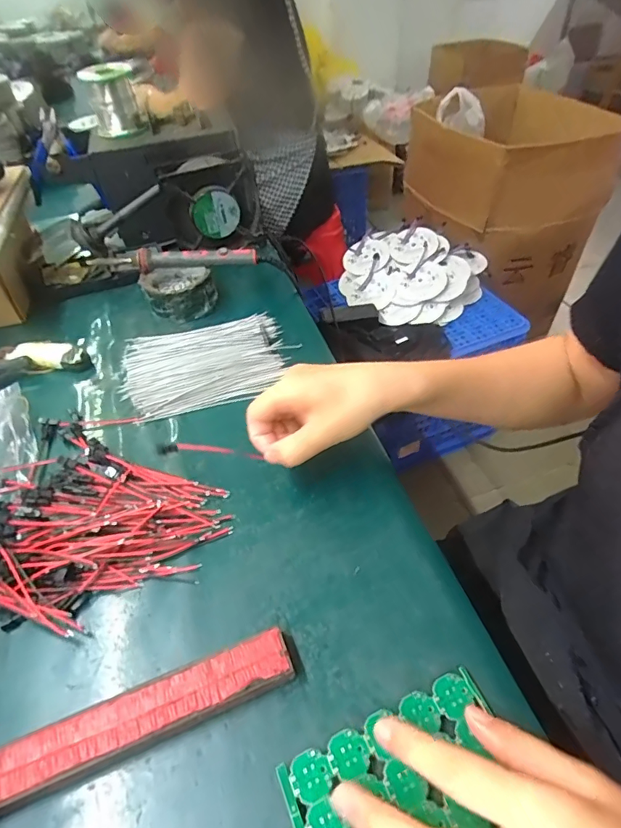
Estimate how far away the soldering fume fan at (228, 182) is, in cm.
60.9
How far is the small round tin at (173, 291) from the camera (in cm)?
56.2
